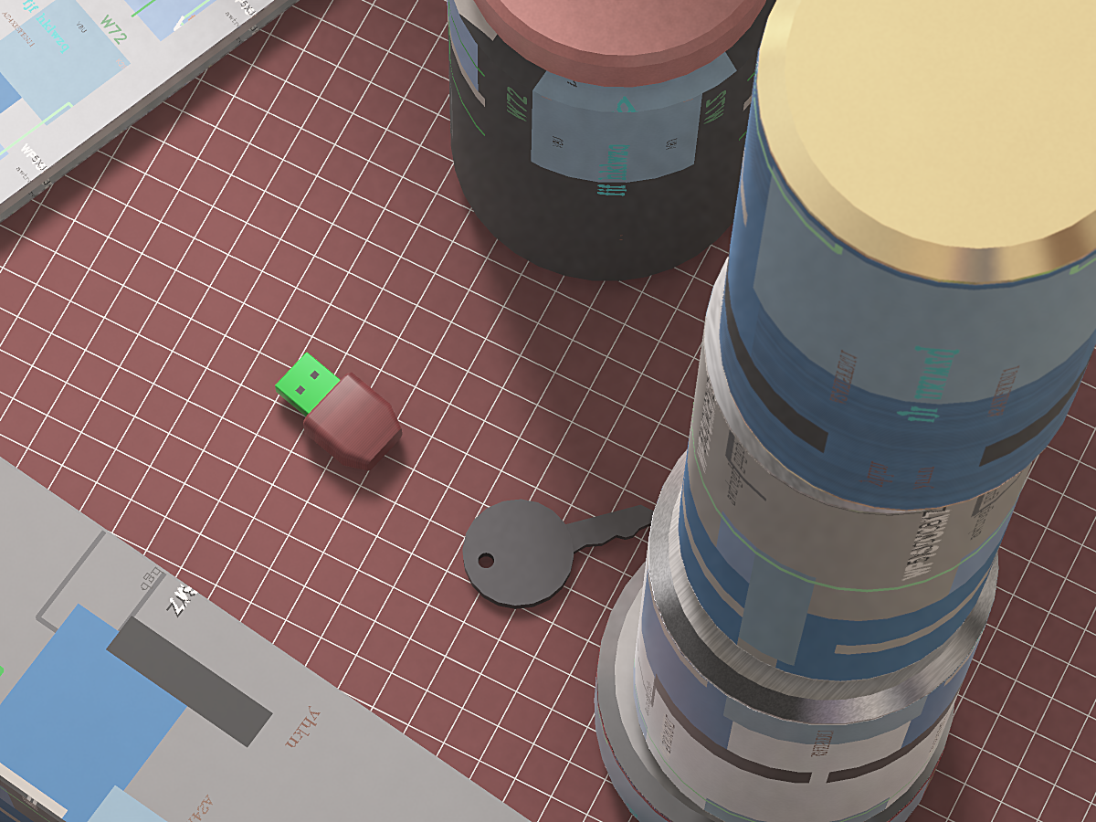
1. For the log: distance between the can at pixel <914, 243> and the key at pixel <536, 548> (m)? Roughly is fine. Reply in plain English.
Approximately 0.40m.
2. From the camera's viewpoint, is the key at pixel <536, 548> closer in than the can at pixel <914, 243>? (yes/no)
no
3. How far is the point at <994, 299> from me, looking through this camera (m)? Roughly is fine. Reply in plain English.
I'd estimate 0.64m.
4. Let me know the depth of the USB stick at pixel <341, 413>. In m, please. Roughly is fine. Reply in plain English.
1.02m from the camera.
